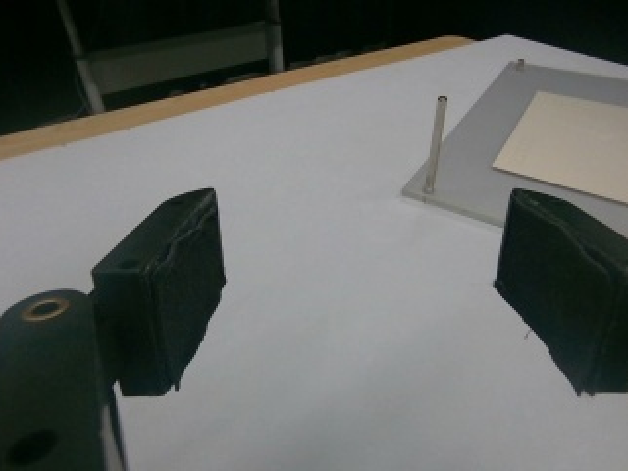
Depth reading at the surface at [61, 159]? Use mm.
Answer:
343
Give the depth of the card relative to the camera. Use mm.
Answer:
346
